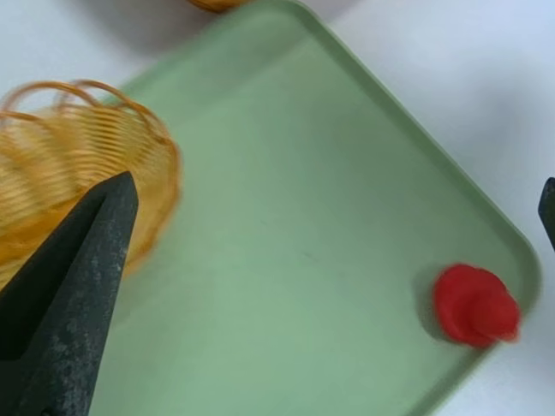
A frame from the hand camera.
Q1. How wide is the small red toy where the fingers would close on it? Give it in centimetres. A rough figure will do. Leave out the unit.
A1. 4

Q2. The green tray is how far from the camera? Give it in centimetres. A rough figure will do. Leave out the unit.
A2. 32

